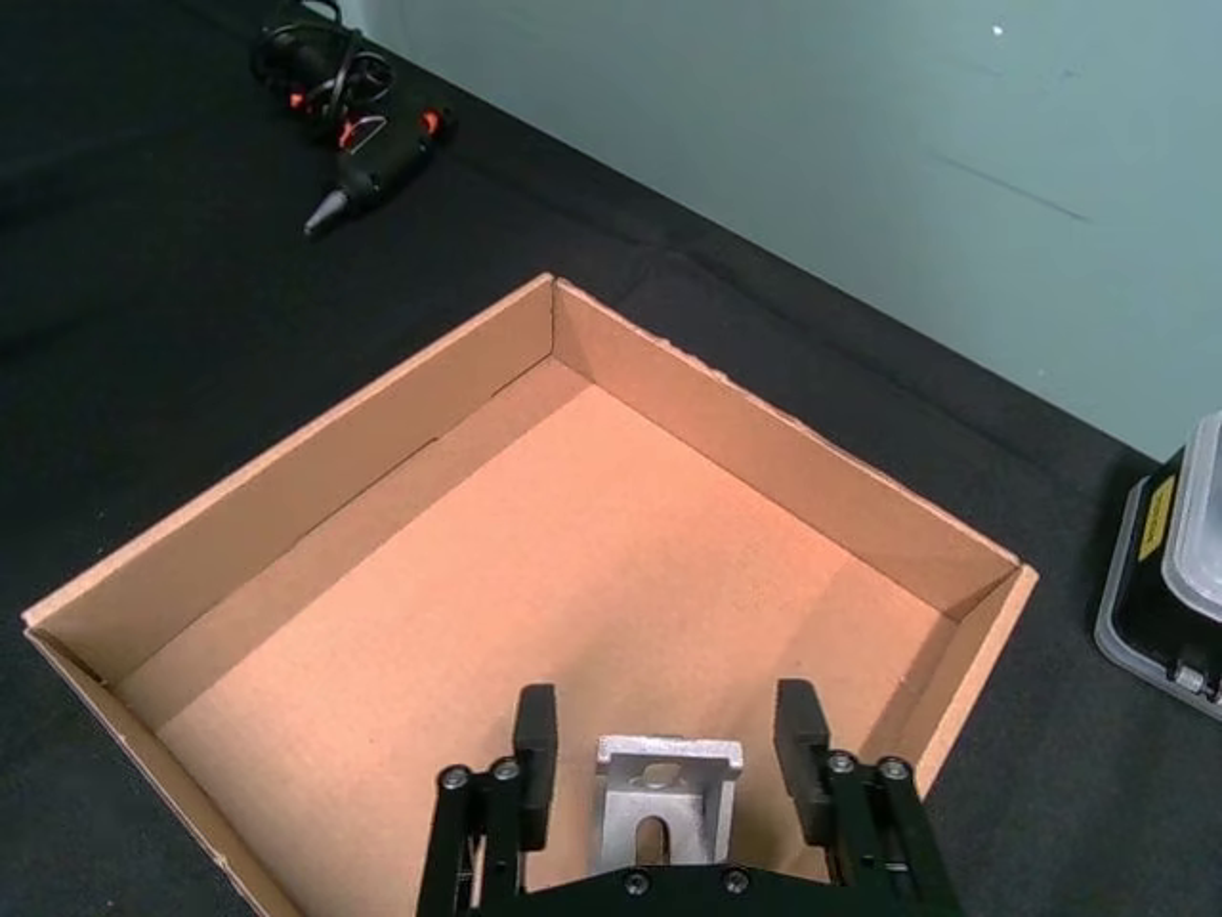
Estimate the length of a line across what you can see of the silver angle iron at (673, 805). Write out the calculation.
Physical span ≈ 3.7 cm
Edges: (596, 803), (732, 808)
Apparent span = √((732 − 596)² + (808 − 803)²) = 136 px
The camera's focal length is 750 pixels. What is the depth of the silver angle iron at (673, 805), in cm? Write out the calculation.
Depth = focal length × physical span / apparent span = 750 × 3.7 / 136 = 20.4 cm
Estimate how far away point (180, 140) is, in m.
0.399
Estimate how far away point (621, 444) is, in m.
0.294
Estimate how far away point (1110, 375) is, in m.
0.568
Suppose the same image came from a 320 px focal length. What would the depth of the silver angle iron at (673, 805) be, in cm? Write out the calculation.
Depth = focal length × physical span / apparent span = 320 × 3.7 / 136 = 8.7 cm
